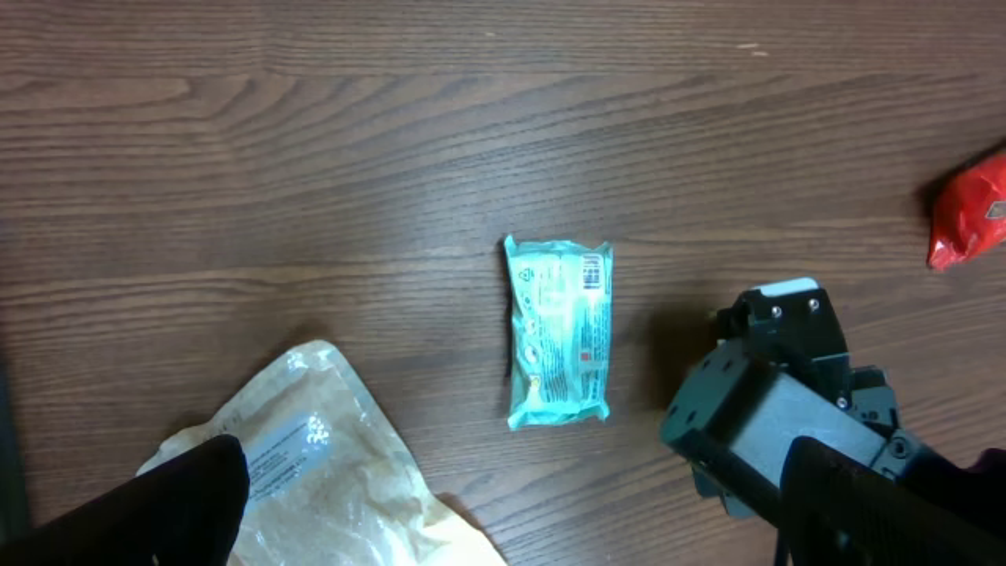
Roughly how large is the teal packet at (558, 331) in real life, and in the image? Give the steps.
Physical size ≈ 12.6 cm
Endpoints: (558, 241), (558, 423)
Apparent size = 423 - 241 = 182 px
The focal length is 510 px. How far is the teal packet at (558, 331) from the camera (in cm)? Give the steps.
Depth = focal length * physical size / apparent size = 510 * 12.6 / 182 = 35.3 cm
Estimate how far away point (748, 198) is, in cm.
40.5
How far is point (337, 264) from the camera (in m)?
0.342
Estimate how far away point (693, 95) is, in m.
0.393
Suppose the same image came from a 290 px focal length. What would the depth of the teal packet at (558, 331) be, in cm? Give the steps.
Depth = focal length * physical size / apparent size = 290 * 12.6 / 182 = 20.1 cm
